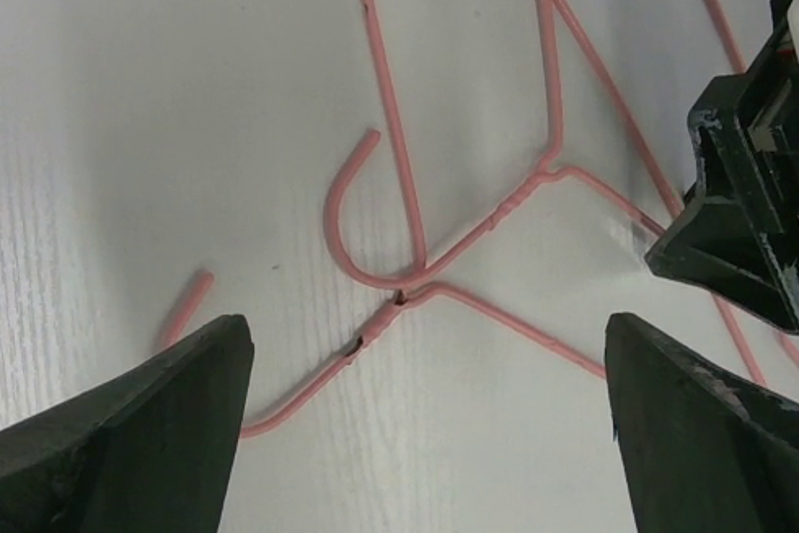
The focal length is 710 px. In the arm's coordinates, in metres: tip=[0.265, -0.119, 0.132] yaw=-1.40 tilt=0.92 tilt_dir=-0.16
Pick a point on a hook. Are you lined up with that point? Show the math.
Hook: pixel (333, 214)
Going straight down, the gripper lands at: (297, 278)
Error right in the picture ≈ 0.014 m
Error up in the picture ≈ 0.024 m
Picture right, in the arm's axes = (cos(yaw), sin(yaw)) = (cos(-1.40), sin(-1.40)) = (0.170, -0.985)
Picture up, in the arm's axes = (-sin(yaw), cos(yaw)) = (0.985, 0.170)
Move = error right × picture right + error up × picture up = 0.014 × (0.170, -0.985) + 0.024 × (0.985, 0.170) = (0.026, -0.010) m
Target = tip + move = (0.265, -0.119) + (0.026, -0.010) = (0.291, -0.129) m
Distance to move = √(0.026² + (-0.010)²) = 0.028 m
Lined up (within 0.02 m)? 0.028 ≥ 0.02, so no
